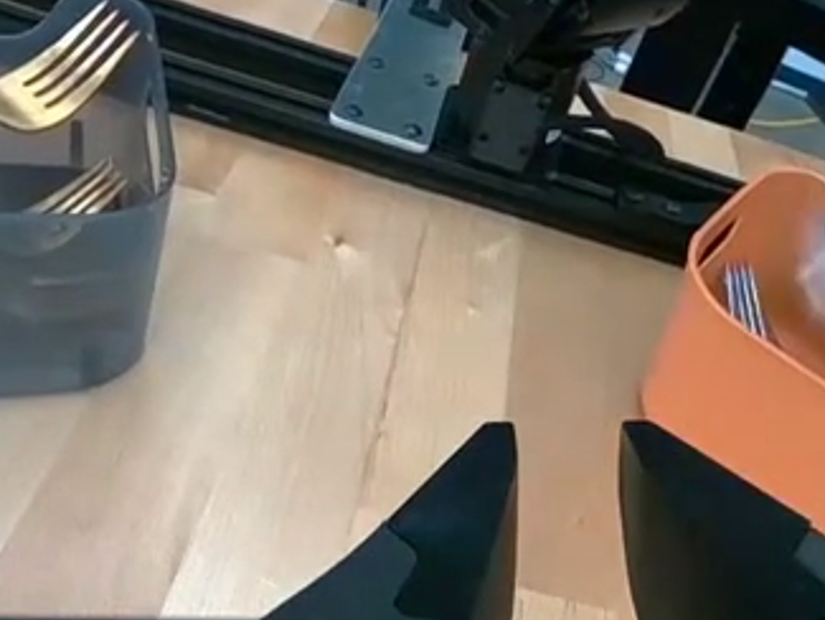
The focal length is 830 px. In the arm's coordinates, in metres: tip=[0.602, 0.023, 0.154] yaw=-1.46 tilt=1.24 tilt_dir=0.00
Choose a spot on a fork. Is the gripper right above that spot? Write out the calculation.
Fork: pixel (36, 95)
Where the gripper would land: below the picture
Offset right in the picture ≈ -0.152 m
Offset up in the picture ≈ 0.205 m
Picture right, in the arm's axes = (cos(yaw), sin(yaw)) = (cos(-1.46), sin(-1.46)) = (0.111, -0.994)
Picture up, in the arm's axes = (-sin(yaw), cos(yaw)) = (0.994, 0.111)
Move = offset right × picture right + offset up × picture up = -0.152 × (0.111, -0.994) + 0.205 × (0.994, 0.111) = (0.187, 0.174) m
Goal = tip + move = (0.602, 0.023) + (0.187, 0.174) = (0.789, 0.197) m
Length of the move = √(0.187² + 0.174²) = 0.255 m
Lined up (within 0.02 m)? 0.255 ≥ 0.02, so no
